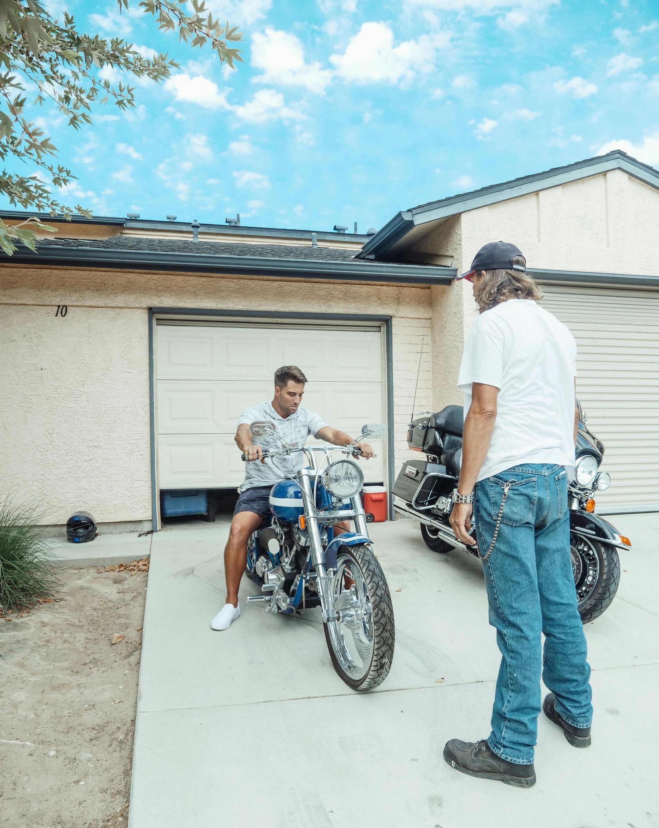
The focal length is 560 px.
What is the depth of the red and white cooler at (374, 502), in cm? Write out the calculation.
Opposite edges: (374, 485), (374, 522)
Actual span ~ 29.5 cm
Span in the image = 522 - 485 = 37 px
Depth = focal length * actual span / span in the image = 560 * 29.5 / 37 = 446.5 cm
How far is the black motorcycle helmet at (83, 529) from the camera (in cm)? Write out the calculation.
Opposite edges: (81, 511), (81, 543)
Actual span ~ 29.5 cm
Span in the image = 543 - 511 = 32 px
Depth = focal length * actual span / span in the image = 560 * 29.5 / 32 = 516.2 cm
